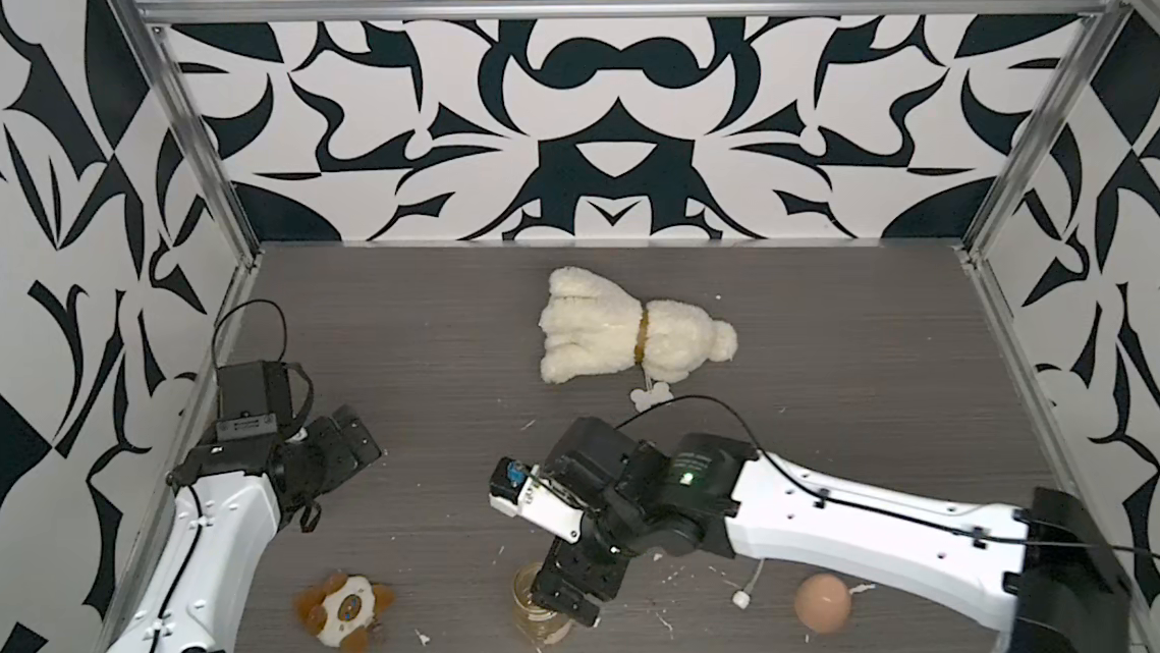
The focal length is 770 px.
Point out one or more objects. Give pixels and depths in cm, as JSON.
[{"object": "pink bottle cap", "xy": [822, 603], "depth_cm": 84.1}]
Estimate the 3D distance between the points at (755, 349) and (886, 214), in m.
0.361
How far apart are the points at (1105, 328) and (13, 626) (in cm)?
128.9
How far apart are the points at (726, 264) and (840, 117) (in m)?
0.283
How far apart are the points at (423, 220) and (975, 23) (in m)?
0.828
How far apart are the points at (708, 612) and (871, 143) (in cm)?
71.0
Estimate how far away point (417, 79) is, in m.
1.053
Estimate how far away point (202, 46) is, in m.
0.998
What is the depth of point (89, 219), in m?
0.891
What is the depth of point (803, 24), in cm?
99.7
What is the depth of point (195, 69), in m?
1.028
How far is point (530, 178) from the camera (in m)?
1.186
